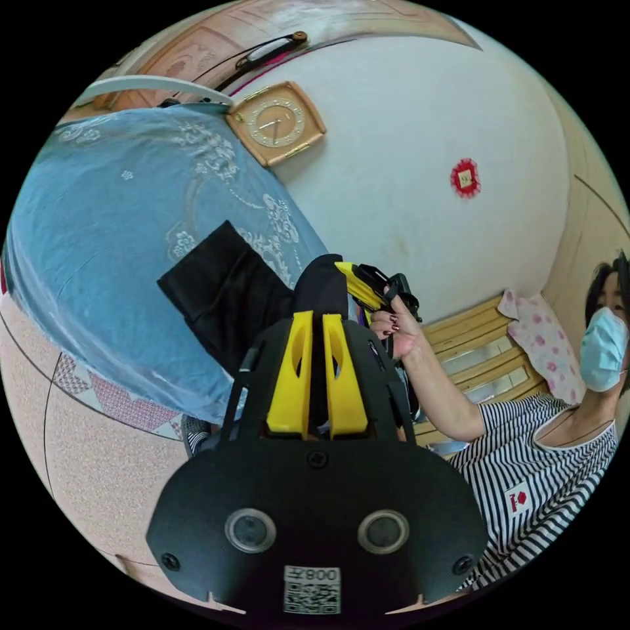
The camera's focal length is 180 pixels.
Q1. So is the spot at (399,241) further from the camera than 30 in, would you say?
A1. yep

Q2. closer to camera: the spot at (213,208) or the spot at (375,161)?
A2. Pretty sure it's the spot at (213,208).

Q3. What distance is the spot at (158,383) from the camera at in inches?
A3. The spot at (158,383) sits about 10.0 in away.

